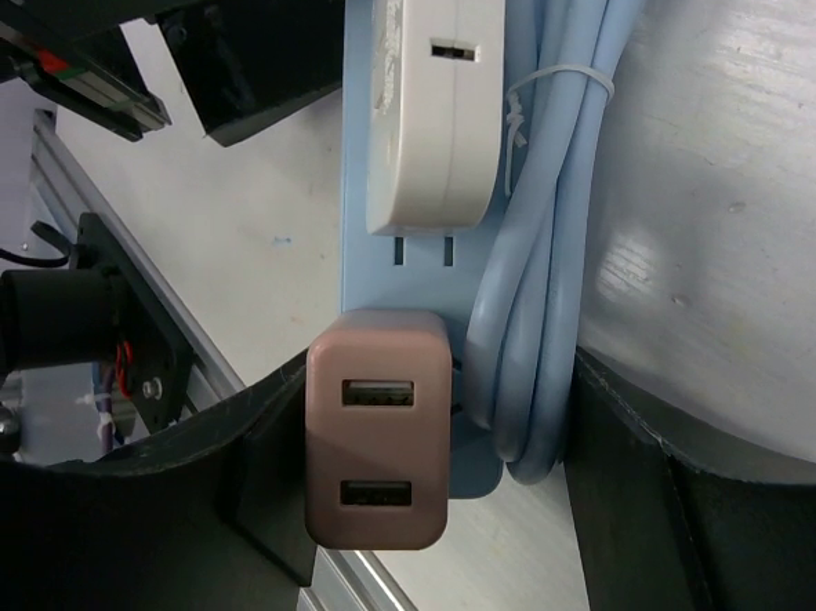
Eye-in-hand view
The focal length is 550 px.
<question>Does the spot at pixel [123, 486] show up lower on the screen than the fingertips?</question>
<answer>Yes.</answer>
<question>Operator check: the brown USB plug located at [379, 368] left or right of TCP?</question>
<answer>Left.</answer>
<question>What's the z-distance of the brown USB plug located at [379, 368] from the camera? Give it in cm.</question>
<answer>9.4 centimeters.</answer>
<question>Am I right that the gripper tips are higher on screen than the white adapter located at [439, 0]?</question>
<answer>No.</answer>
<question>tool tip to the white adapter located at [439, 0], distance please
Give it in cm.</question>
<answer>8.8 centimeters.</answer>
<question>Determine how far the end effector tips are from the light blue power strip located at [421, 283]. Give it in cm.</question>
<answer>3.1 centimeters.</answer>
